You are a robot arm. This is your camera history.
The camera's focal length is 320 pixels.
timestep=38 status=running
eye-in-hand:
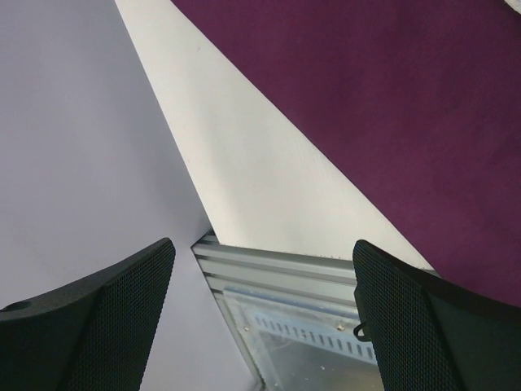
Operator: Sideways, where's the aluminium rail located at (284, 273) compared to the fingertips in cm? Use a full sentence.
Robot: The horizontal offset in the image from the tool tip to the aluminium rail located at (284, 273) is 2.1 cm to the right.
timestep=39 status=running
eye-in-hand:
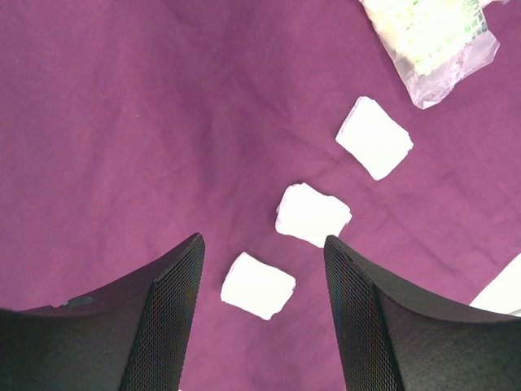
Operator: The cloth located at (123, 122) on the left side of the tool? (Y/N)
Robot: Y
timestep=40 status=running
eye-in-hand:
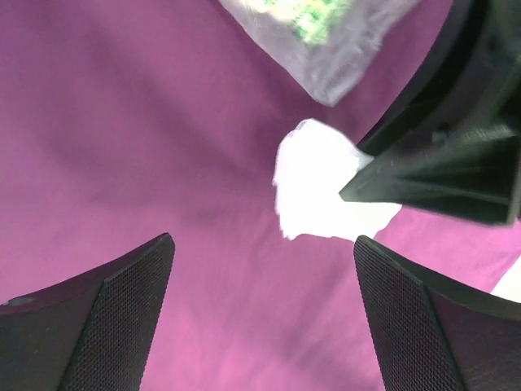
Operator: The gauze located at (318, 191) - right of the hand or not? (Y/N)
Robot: Y
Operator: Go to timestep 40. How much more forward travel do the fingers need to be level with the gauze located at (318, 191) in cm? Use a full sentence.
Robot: The axial distance from the jaws to the gauze located at (318, 191) is 3.4 cm.
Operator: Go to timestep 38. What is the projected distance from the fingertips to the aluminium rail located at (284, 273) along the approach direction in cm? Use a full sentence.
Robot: The approach-axis offset between the TCP and the aluminium rail located at (284, 273) is 7.9 cm.
